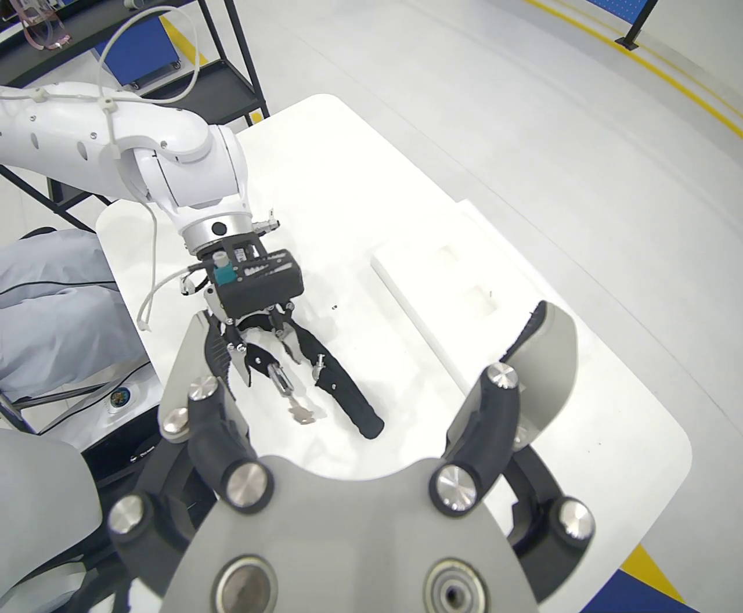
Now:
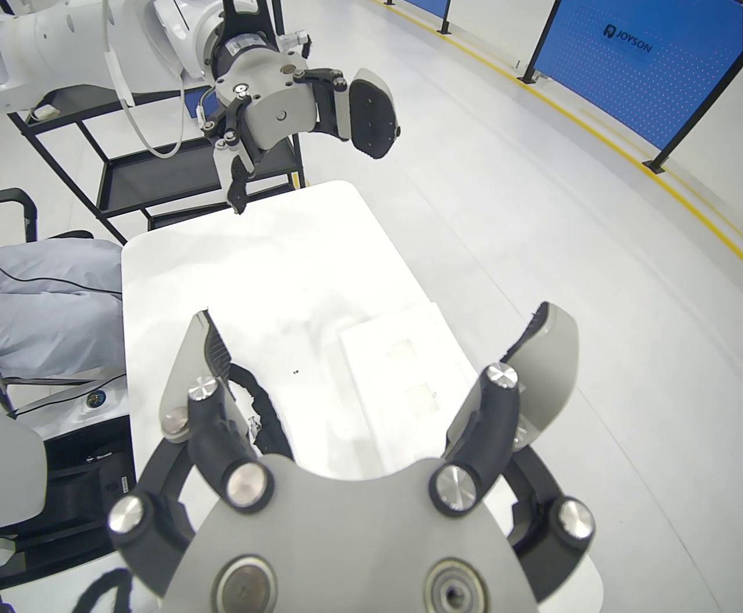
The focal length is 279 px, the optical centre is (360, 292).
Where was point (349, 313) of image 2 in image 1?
[373, 234]
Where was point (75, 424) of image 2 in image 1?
[107, 427]
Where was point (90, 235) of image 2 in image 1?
[53, 229]
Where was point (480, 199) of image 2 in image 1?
[459, 107]
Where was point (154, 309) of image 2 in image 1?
[155, 281]
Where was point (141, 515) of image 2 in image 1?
on the gripper
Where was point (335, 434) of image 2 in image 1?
[397, 358]
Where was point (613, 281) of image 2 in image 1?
[609, 167]
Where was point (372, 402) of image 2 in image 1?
[429, 316]
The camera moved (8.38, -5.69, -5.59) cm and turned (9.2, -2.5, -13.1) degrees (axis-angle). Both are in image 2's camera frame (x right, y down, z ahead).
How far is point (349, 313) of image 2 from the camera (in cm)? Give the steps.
In image 1: (373, 234)
Lens distortion: small
Without the rotation = (373, 234) rotated by (-9.2, 2.5, 13.1) degrees = (392, 285)
Shift in x = 392 - 349 = 43 px
Pixels from centre = 392 - 360 = 32 px
Depth = (focal length * move right - pixels from centre * move ahead) / shift = (279 * 8.38 - 32 * (-5.59)) / 43 = (2338.02 - (-178.88)) / 43 = 2516.9 / 43 = 58.5 cm
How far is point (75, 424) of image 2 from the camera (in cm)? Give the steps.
In image 1: (107, 427)
Lens distortion: too large to triangulate
Depth by eye ~ 64.7 cm
